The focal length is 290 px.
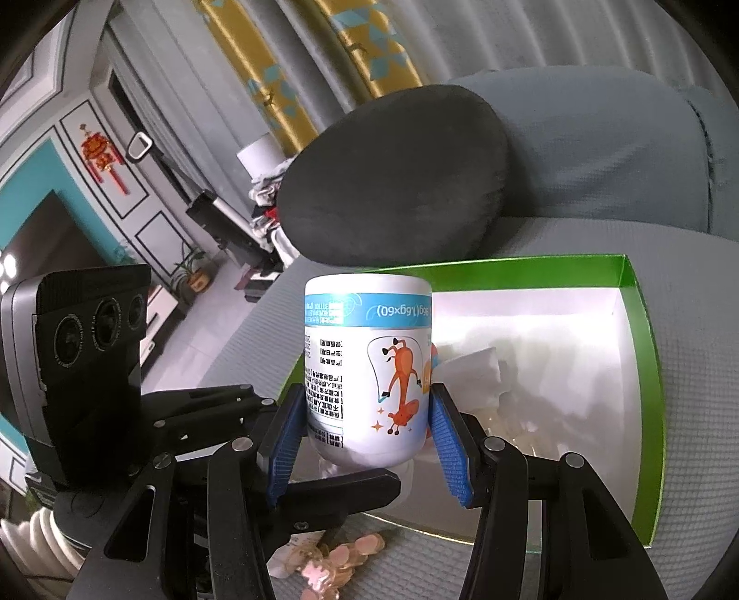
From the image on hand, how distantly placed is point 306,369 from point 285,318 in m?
0.29

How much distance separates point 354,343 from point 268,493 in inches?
2.15

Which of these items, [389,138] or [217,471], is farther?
[389,138]

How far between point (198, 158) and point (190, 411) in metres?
1.57

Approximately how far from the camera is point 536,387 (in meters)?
0.17

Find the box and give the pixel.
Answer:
(646, 369)

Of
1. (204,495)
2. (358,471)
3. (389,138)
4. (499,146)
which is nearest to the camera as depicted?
(204,495)

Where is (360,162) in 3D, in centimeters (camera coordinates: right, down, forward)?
(-0.9, -19.7, 32.9)

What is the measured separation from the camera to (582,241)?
0.24m

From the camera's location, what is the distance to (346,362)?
0.310 ft

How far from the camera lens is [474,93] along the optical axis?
0.810ft

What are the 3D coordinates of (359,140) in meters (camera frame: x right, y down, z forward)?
(-0.011, -0.240, 0.338)

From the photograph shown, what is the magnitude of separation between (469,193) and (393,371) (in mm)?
211

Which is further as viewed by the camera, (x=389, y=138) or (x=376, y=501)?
(x=389, y=138)

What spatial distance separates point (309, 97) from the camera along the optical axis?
26.43 inches

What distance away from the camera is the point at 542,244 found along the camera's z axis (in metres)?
0.27

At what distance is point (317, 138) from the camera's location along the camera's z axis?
0.40 metres

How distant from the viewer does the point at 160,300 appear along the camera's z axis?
1.50 meters
